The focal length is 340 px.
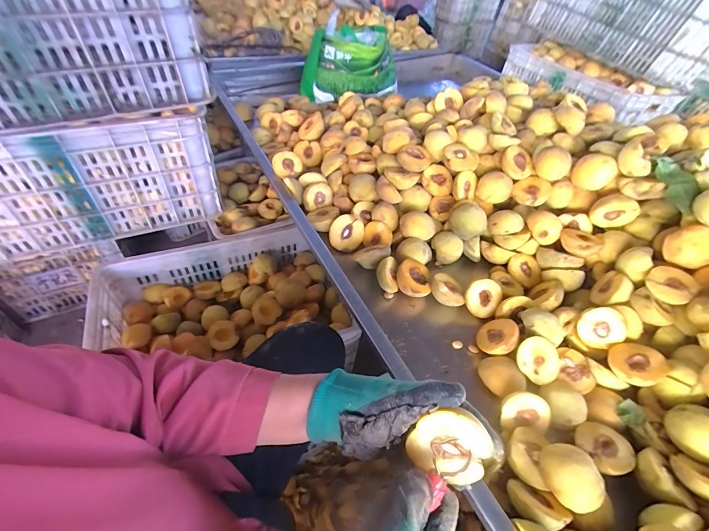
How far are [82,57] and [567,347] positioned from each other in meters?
0.91

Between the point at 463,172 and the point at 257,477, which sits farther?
the point at 463,172

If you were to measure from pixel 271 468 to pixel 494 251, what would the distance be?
53.7 centimetres

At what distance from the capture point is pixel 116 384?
0.28 m

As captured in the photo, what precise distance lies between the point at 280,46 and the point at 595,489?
1590 millimetres

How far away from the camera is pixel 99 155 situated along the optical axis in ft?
2.24

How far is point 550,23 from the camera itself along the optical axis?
1192 mm

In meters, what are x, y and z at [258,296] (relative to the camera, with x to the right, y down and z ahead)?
(-0.243, 0.079, 0.851)

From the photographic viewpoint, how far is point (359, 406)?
30.8cm

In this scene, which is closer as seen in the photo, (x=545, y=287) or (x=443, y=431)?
(x=443, y=431)

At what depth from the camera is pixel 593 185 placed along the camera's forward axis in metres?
0.64

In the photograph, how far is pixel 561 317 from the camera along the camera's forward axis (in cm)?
55.1

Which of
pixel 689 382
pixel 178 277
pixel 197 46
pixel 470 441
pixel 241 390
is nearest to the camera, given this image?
pixel 470 441

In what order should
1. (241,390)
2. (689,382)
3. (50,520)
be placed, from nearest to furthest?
(50,520) → (241,390) → (689,382)

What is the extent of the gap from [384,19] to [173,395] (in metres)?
1.92

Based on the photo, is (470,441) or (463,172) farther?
(463,172)

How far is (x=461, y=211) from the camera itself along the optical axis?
656mm

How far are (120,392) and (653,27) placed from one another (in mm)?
1515

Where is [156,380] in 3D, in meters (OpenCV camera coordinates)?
(-0.189, 0.110, 0.323)

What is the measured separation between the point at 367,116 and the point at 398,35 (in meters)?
0.92

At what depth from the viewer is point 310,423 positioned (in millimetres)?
325

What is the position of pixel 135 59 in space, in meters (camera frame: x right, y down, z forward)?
(-0.378, -0.357, 0.584)

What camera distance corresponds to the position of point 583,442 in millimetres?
435
